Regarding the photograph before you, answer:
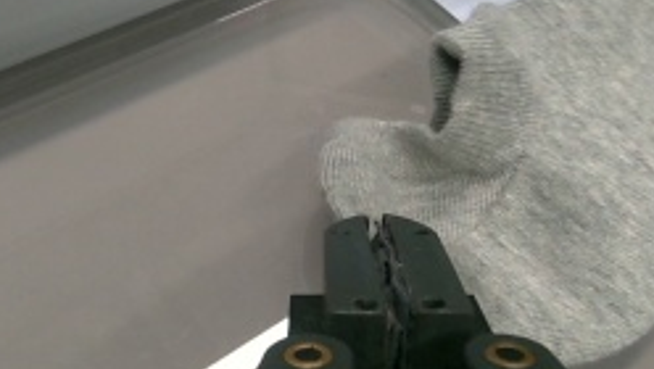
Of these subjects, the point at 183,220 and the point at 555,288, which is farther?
the point at 183,220

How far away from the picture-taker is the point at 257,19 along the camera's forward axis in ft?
0.581

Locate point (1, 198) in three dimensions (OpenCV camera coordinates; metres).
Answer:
(-0.076, 0.003, 0.132)

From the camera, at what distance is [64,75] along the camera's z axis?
154 millimetres

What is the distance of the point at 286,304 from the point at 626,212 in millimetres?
73

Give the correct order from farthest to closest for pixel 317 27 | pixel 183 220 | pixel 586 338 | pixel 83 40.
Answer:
pixel 317 27 → pixel 83 40 → pixel 183 220 → pixel 586 338

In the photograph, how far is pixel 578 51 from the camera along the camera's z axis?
0.448ft

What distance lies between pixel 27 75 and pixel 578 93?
0.136 m

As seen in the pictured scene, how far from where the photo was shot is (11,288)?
120 millimetres

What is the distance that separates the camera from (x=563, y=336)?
10.8cm

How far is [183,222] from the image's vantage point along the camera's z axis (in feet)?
0.442

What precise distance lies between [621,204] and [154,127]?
11.1 cm

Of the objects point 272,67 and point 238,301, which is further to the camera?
point 272,67

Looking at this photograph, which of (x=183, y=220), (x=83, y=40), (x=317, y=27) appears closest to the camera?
(x=183, y=220)

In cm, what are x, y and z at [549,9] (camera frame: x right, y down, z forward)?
(5.3, -4.2, 14.1)

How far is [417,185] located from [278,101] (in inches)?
2.04

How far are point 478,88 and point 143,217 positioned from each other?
81mm

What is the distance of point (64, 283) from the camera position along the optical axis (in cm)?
12.2

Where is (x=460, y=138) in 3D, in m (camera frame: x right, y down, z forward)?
(0.028, -0.010, 0.124)

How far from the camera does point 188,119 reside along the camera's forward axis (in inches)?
6.01

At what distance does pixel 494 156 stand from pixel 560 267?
0.087 ft

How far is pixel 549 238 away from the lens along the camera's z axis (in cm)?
11.8

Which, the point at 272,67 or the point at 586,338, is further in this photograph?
the point at 272,67
